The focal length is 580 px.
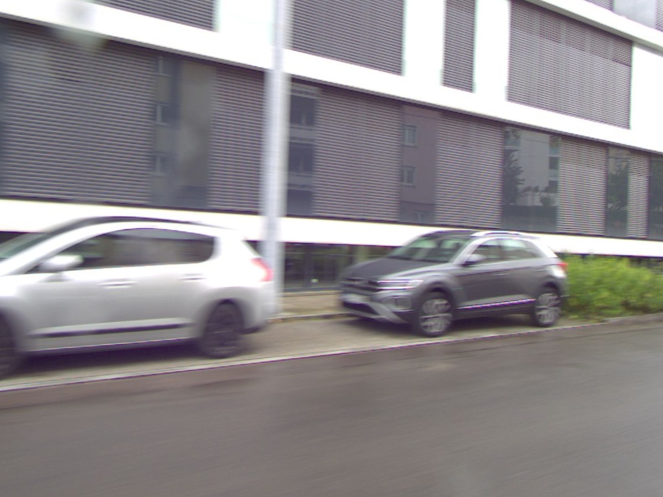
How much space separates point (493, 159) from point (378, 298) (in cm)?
1030

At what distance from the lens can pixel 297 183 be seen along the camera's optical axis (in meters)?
13.5

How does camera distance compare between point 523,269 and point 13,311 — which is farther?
point 523,269

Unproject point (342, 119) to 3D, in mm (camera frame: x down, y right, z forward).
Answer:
(-3001, 227, 14247)

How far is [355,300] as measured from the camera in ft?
30.5

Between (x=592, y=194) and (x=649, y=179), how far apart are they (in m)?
3.69

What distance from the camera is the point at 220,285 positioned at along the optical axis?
6814 millimetres

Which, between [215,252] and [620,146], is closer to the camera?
[215,252]

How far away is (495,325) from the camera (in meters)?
9.82

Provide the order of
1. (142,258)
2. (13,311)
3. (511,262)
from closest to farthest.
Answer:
(13,311) → (142,258) → (511,262)

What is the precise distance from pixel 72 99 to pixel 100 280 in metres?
5.76

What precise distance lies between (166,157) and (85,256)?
5.89m

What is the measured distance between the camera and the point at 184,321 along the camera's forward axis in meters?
6.55

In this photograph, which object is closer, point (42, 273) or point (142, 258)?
point (42, 273)

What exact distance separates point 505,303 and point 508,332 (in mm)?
831

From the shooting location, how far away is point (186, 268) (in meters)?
6.58

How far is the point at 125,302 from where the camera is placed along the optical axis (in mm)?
6112

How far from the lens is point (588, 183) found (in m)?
20.8

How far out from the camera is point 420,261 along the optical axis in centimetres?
903

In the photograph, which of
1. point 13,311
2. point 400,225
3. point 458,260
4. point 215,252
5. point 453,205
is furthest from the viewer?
point 453,205

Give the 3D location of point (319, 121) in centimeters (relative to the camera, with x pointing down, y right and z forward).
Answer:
(-290, -31, 1385)

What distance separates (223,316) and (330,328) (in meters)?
2.28

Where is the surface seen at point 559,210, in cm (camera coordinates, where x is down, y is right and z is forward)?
(-118, 715, 1977)
